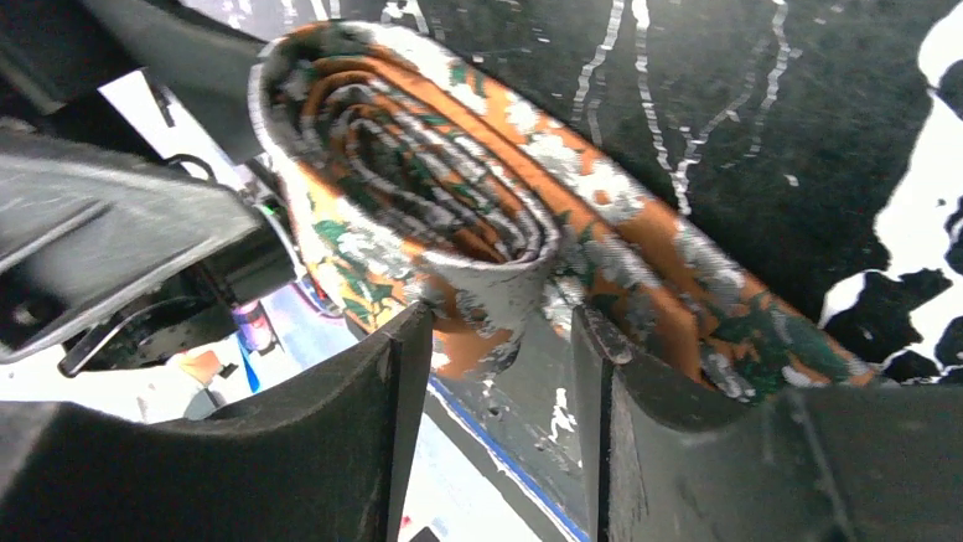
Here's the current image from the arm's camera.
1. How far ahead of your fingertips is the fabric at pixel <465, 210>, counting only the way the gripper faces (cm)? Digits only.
2.9
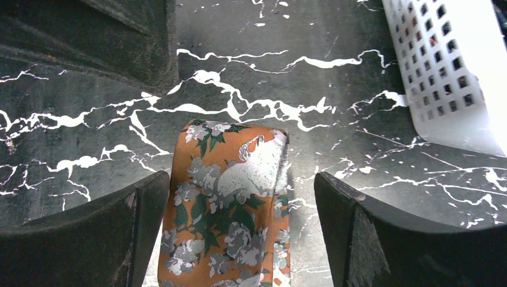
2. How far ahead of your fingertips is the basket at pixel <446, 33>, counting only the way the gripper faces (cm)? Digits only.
5.3
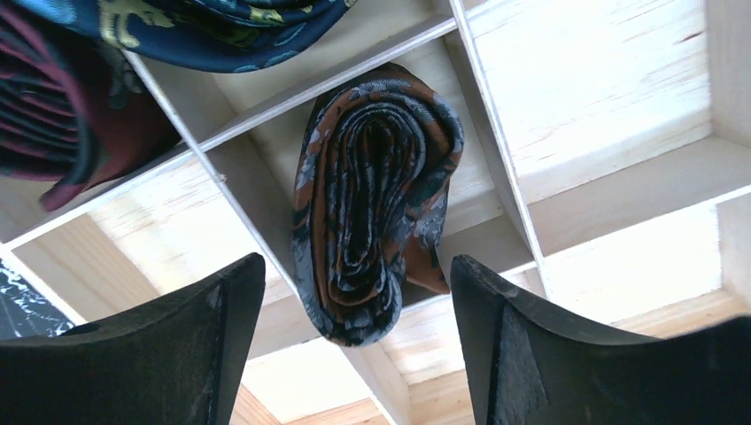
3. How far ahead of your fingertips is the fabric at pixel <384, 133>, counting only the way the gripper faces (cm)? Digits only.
3.8
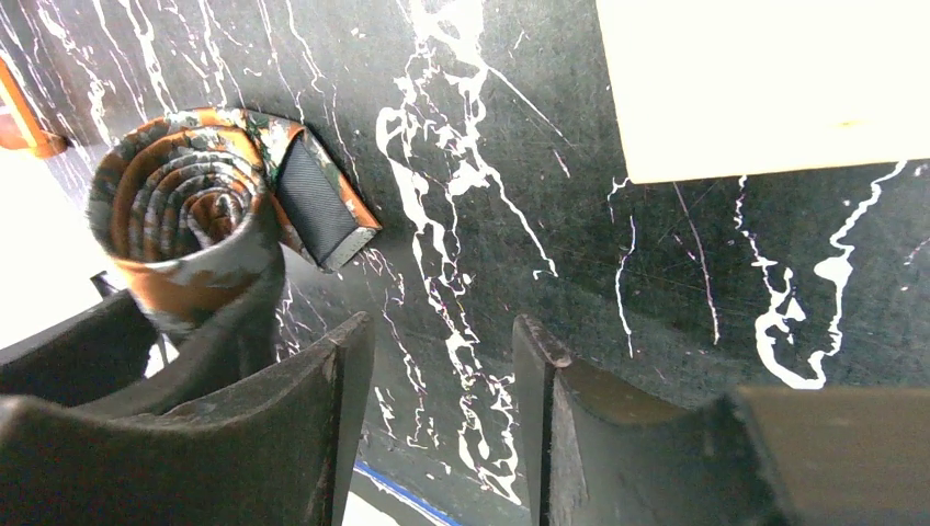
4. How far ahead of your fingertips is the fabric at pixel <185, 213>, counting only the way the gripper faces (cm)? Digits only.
7.8
